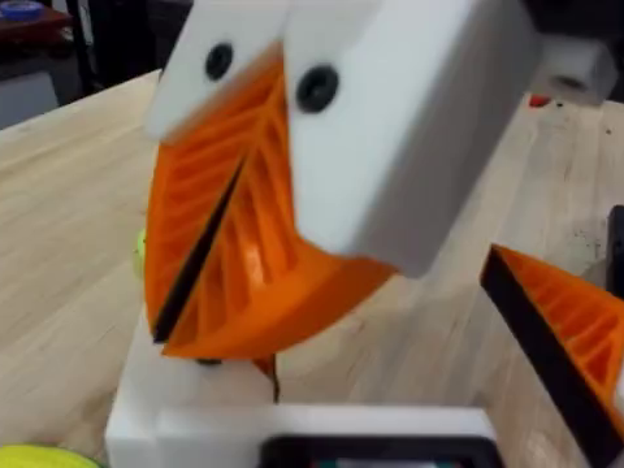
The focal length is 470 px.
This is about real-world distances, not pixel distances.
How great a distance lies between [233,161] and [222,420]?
0.078 m

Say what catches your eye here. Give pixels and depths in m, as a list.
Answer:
- white blocky holder (200, 427): 0.085 m

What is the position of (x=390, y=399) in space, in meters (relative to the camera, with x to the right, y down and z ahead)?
(0.055, 0.117, 0.339)

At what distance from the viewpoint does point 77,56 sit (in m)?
2.652

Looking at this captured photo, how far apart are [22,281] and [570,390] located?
404 mm

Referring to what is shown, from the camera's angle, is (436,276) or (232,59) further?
(436,276)

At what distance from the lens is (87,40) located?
2.586m

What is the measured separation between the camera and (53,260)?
0.408 m

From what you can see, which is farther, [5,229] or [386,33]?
[5,229]

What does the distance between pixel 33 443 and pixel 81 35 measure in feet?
9.194

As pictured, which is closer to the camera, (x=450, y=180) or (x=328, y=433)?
(x=328, y=433)

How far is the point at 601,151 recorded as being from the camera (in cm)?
69.9

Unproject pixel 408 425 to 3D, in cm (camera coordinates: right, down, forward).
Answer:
(1.7, 3.4, 8.5)

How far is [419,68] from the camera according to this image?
9.4cm

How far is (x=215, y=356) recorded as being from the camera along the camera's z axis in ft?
0.429

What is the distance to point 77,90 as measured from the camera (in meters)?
2.694

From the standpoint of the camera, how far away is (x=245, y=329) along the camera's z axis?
0.121 meters

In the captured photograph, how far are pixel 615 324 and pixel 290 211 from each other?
0.285 ft
